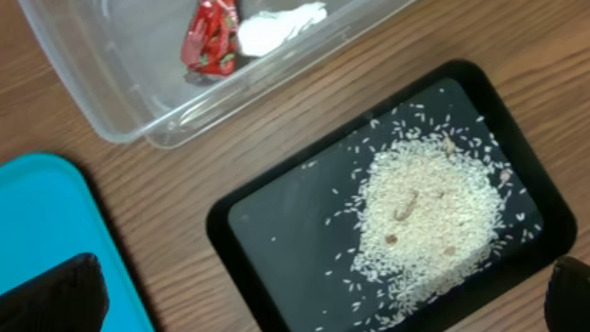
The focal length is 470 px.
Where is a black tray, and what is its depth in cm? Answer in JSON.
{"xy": [280, 246], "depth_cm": 42.1}
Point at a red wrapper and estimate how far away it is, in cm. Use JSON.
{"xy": [207, 47], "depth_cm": 39.7}
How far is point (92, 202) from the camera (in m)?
0.41
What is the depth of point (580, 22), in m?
0.44
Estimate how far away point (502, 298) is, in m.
0.42
